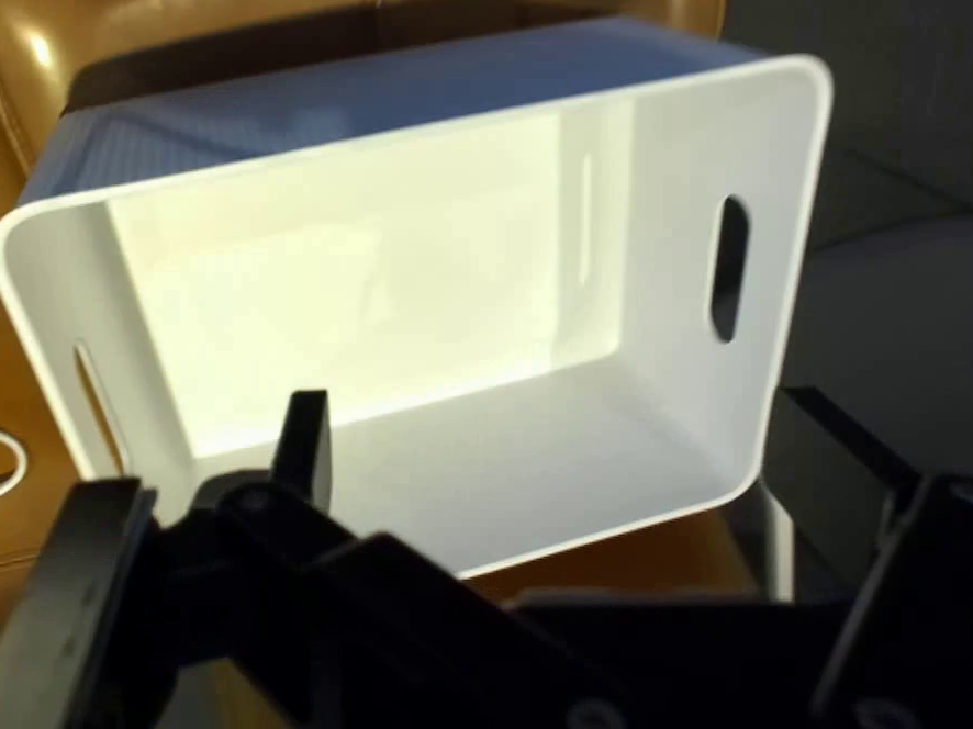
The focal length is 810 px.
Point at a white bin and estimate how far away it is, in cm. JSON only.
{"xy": [401, 227], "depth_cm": 52.8}
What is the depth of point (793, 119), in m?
0.40
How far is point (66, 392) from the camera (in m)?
0.36
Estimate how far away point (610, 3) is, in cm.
49.3
